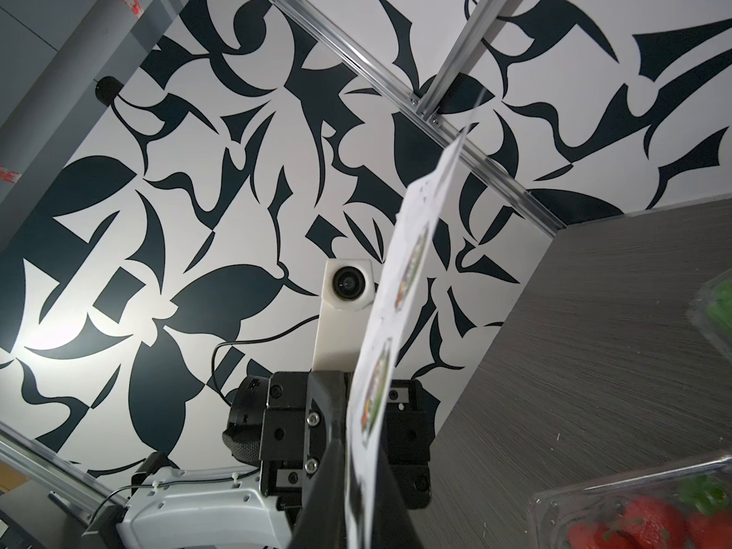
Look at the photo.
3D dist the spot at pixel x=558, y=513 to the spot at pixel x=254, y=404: 0.315 m
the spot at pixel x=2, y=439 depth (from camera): 0.568 m
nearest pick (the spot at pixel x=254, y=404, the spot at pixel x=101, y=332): The spot at pixel x=254, y=404
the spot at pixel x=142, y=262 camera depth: 0.621 m
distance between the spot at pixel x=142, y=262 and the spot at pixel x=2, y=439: 0.404 m
